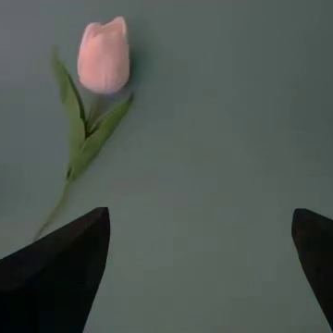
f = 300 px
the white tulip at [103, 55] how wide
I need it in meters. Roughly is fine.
0.03
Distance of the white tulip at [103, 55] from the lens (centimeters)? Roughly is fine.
18
